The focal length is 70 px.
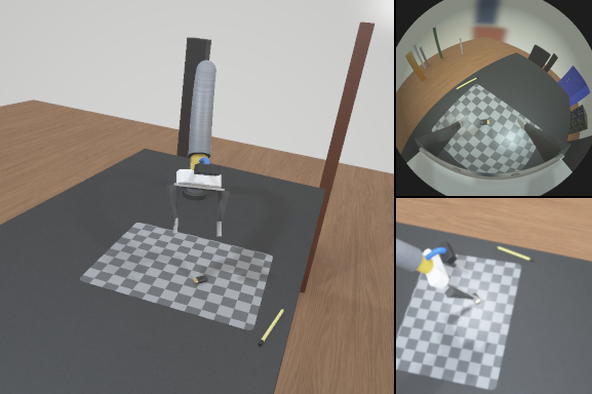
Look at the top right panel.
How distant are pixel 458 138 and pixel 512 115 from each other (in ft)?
0.806

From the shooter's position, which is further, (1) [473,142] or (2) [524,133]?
(2) [524,133]

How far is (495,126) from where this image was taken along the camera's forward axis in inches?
9.85

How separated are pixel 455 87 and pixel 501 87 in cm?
23.9

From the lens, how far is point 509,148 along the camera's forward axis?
21.2 cm

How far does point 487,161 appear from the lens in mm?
177

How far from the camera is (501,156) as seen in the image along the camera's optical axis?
19.2 cm

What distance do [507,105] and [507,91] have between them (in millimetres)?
71

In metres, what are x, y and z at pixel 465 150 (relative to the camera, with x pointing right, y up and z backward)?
(-0.105, -0.200, -0.187)

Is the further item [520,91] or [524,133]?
[520,91]

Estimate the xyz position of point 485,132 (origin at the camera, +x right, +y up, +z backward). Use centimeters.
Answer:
(-3.1, -13.3, -23.4)

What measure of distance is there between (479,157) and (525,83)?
0.450 m

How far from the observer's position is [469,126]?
23.7 cm

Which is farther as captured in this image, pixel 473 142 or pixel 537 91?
pixel 537 91

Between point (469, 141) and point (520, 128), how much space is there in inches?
8.39

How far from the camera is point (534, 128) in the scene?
0.080m

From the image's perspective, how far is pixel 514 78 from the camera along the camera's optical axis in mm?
396

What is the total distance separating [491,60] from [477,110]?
220.9 centimetres

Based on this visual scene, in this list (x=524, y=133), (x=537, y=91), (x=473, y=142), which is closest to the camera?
(x=473, y=142)

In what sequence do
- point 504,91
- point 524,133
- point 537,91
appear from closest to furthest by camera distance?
point 524,133
point 504,91
point 537,91

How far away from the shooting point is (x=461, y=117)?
24.8cm

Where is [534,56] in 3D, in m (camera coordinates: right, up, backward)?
(1.037, 1.056, -1.302)

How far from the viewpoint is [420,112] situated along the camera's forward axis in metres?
0.913
